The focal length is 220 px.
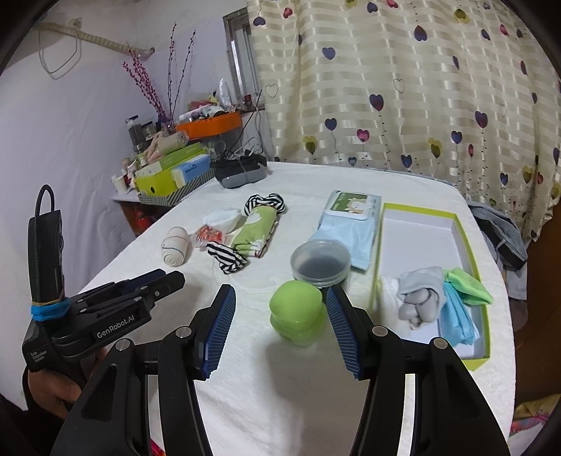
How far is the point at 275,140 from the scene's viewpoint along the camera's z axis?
726 mm

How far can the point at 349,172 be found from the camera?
0.569 meters

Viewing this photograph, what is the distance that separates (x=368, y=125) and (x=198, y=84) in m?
0.840

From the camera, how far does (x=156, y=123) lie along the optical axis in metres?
1.063

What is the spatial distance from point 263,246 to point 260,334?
14.7 centimetres

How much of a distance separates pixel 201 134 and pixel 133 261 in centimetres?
63.8

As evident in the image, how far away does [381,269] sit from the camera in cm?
28.0

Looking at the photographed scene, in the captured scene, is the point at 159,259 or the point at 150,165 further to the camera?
the point at 150,165

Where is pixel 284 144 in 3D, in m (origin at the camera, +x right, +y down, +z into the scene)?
(0.021, -0.327, 0.734)

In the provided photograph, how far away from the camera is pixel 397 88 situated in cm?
48.5

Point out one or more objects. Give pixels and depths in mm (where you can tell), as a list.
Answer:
- dark headset (240, 172): 576 mm
- open lime-green box (422, 240): 309 mm
- clear-lidded dark jar (321, 261)
- rolled bandage (175, 247): 341 mm
- green cloth roll (252, 230): 357 mm
- small orange-printed packet (207, 234): 382 mm

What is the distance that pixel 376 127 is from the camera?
654 mm

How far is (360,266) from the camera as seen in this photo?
0.259 m

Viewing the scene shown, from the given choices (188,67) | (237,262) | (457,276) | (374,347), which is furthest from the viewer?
(188,67)

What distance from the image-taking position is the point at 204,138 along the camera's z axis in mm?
840

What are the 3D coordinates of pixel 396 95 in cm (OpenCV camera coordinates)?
(37.3, -44.5, 50.5)

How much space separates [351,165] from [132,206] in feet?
3.737

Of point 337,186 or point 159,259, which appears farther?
point 337,186
